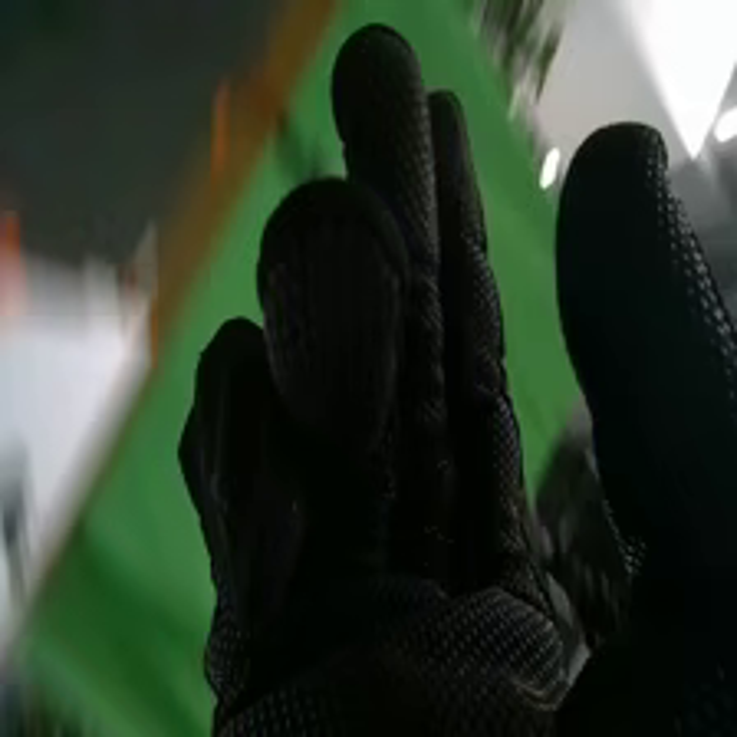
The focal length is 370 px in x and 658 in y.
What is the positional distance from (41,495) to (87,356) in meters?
0.095

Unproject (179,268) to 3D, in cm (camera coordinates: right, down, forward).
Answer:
(-19.2, -5.5, 36.8)

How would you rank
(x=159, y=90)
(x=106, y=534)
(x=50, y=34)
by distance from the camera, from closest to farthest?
1. (x=50, y=34)
2. (x=159, y=90)
3. (x=106, y=534)

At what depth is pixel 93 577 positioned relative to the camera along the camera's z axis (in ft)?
4.003

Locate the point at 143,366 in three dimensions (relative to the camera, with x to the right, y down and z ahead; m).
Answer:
(-0.242, 0.001, 0.391)

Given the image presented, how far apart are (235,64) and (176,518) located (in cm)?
120.7

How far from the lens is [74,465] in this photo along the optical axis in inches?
13.58

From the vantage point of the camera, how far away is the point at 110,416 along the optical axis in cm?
36.9

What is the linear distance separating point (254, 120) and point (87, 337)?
18.8 cm

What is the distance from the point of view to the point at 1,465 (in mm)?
251

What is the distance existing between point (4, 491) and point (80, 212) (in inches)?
5.83

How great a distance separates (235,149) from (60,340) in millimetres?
177

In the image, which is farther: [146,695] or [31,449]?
[146,695]

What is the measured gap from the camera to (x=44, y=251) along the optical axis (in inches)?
7.98

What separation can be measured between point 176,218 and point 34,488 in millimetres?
167

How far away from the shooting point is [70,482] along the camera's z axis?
1.157 feet

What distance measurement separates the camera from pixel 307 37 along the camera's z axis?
0.398 meters

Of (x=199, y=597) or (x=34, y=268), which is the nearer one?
(x=34, y=268)

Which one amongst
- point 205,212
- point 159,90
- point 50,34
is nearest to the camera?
point 50,34

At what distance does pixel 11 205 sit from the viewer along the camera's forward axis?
0.174 metres

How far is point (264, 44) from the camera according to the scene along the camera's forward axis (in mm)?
327

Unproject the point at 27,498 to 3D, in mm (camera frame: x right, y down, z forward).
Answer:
(-278, 60, 298)
